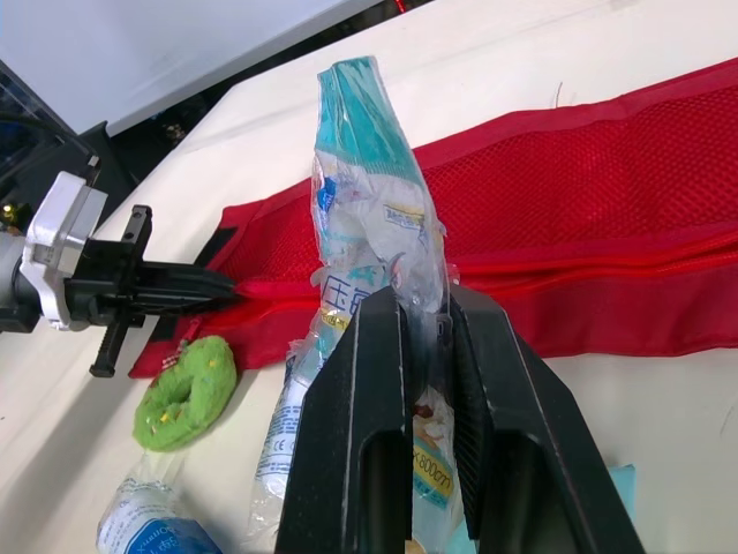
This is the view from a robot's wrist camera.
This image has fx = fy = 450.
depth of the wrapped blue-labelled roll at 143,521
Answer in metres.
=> 0.198 metres
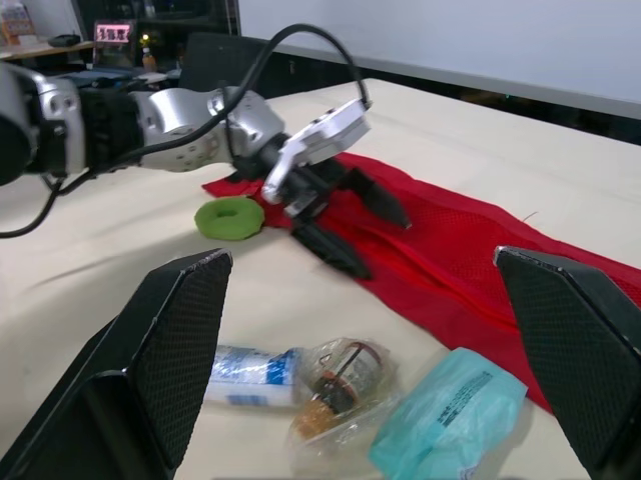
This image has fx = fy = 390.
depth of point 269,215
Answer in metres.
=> 0.400 metres
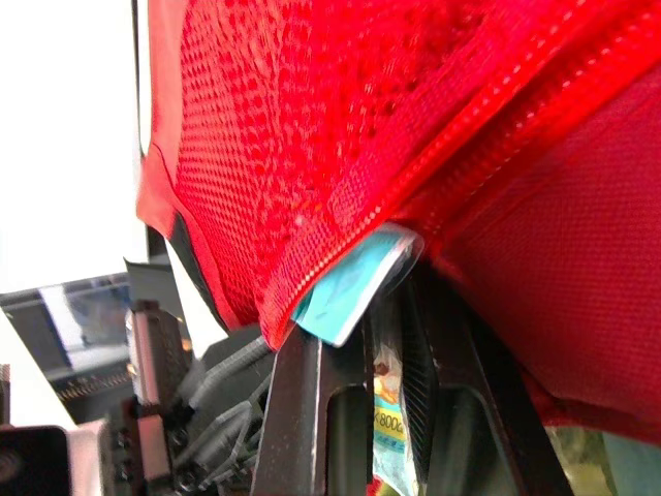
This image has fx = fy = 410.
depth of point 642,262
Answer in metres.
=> 0.052 metres
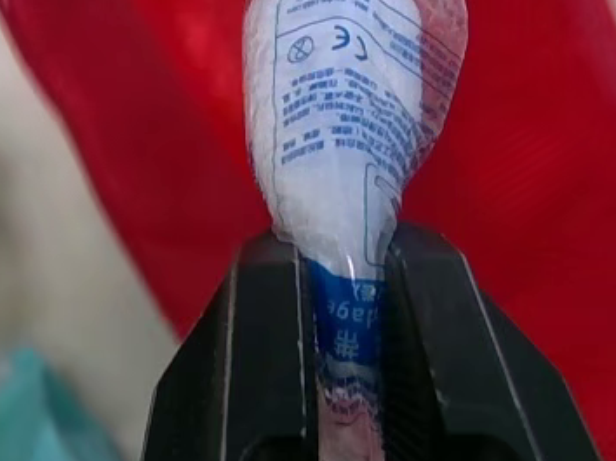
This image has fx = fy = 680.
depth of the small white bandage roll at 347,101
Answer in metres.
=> 0.089 metres
